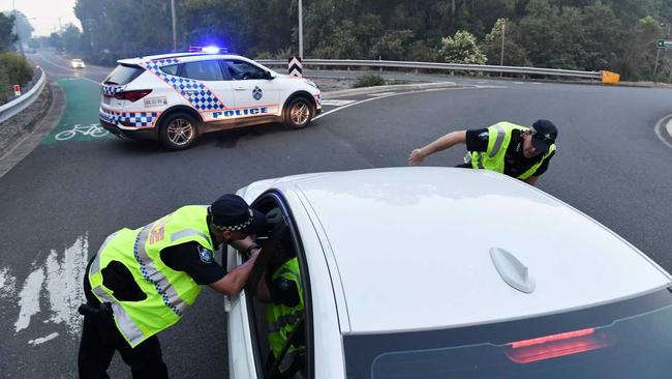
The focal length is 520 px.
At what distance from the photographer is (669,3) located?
183 ft

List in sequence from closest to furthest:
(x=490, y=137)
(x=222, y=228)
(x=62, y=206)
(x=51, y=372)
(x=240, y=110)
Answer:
(x=222, y=228) → (x=51, y=372) → (x=490, y=137) → (x=62, y=206) → (x=240, y=110)

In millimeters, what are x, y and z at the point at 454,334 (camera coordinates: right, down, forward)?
(365, 448, 1593)

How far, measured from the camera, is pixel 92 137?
34.8ft

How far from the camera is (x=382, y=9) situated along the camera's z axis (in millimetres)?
46469

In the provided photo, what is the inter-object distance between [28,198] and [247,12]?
52.0m

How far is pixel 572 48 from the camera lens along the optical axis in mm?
38531

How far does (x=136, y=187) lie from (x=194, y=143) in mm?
2928

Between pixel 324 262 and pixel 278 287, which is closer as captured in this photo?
pixel 324 262

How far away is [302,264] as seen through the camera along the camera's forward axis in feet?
6.29

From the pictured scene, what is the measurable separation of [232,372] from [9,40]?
246 ft

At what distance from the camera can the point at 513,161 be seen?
420 centimetres

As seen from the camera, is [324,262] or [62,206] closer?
[324,262]

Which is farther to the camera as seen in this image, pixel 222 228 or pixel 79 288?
pixel 79 288

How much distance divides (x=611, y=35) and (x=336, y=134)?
36803 millimetres

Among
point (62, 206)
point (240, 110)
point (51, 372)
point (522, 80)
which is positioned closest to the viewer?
point (51, 372)

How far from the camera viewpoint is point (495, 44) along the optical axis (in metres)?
37.2

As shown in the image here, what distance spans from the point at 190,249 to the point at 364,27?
1698 inches

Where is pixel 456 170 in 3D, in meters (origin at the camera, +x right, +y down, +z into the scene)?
(0.68, -0.11, 2.93)

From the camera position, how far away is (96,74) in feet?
137

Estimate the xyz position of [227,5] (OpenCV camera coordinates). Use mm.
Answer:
(-11778, -20006, 56344)

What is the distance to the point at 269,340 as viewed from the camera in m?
2.41

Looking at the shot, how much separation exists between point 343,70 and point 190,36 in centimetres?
3548
